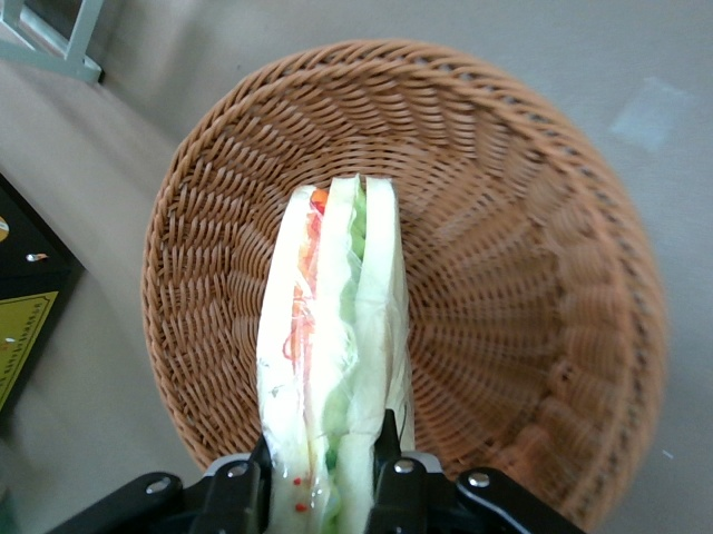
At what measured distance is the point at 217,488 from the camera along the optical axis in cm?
10.5

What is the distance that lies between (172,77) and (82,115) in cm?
10.4

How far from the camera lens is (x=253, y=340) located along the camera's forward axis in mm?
310

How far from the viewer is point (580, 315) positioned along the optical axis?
212mm

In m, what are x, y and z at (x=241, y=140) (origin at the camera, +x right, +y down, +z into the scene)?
(-0.071, -0.080, 0.258)

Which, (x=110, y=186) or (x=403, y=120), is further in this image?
(x=110, y=186)

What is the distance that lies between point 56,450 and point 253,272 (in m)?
0.330

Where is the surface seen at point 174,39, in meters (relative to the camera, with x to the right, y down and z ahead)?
(-0.139, -0.175, 0.321)

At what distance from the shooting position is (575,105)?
0.746 ft

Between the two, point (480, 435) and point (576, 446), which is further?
point (480, 435)

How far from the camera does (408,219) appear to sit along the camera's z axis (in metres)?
0.254

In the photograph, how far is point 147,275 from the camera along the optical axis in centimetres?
28.1

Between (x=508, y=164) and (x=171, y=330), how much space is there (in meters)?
0.237

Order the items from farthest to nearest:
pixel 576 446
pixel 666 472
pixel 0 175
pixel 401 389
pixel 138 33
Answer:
pixel 0 175
pixel 138 33
pixel 666 472
pixel 576 446
pixel 401 389

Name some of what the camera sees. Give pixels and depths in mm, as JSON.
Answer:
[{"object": "sandwich", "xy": [334, 334], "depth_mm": 137}, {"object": "reddish-brown wicker basket", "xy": [502, 223], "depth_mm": 235}]

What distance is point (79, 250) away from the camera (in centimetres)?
39.0

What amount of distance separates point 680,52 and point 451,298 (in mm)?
164

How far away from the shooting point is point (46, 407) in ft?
1.437
